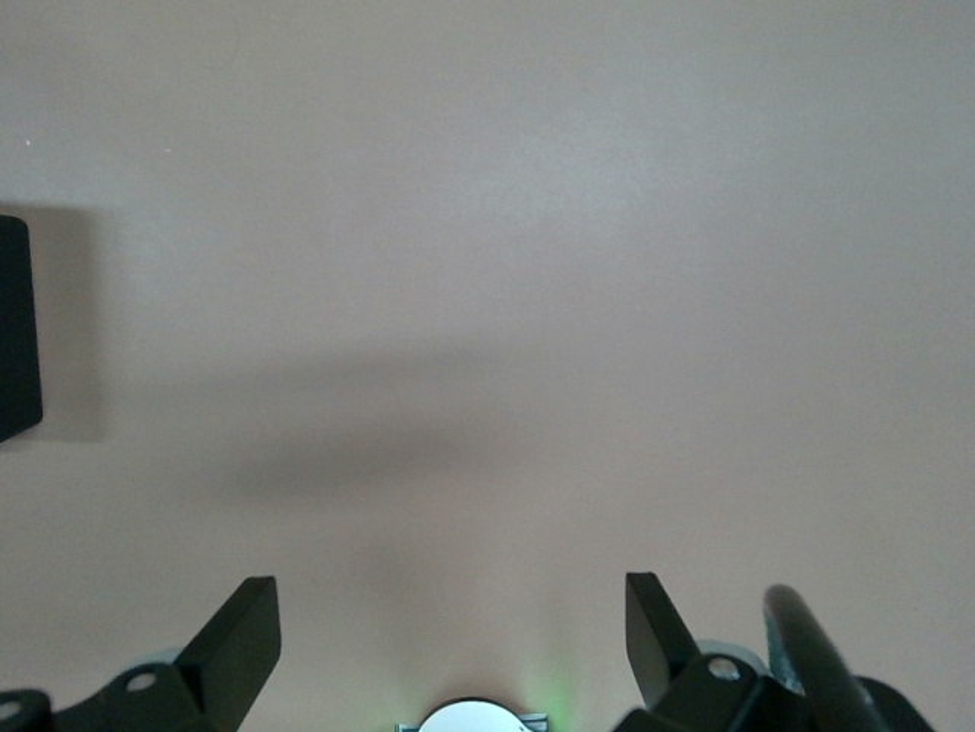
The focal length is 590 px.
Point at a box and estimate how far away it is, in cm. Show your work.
Location: (12, 328)
Endpoints: (21, 220), (21, 433)
Apparent span = 433 − 220 = 213 px
Physical span ≈ 22.7 cm
Depth = focal length × physical span ÷ apparent span = 590 × 22.7 ÷ 213 = 62.9 cm
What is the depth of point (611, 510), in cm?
67.4
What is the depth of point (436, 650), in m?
0.713
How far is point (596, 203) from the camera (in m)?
0.607
